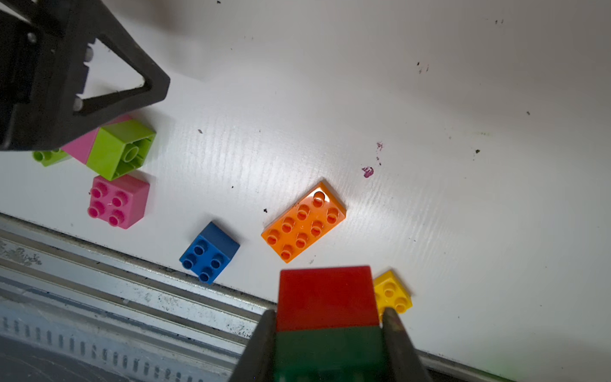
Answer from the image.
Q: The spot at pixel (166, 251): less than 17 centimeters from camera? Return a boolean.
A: False
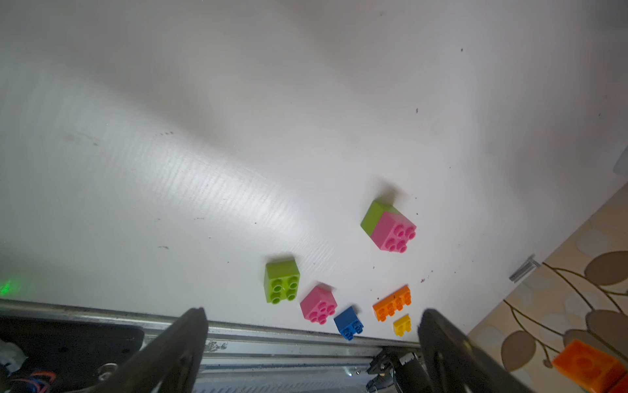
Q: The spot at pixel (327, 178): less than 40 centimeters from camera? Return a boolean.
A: True
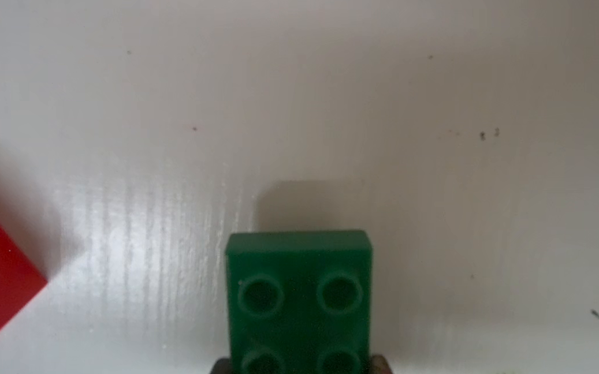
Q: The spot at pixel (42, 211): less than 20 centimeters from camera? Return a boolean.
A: True
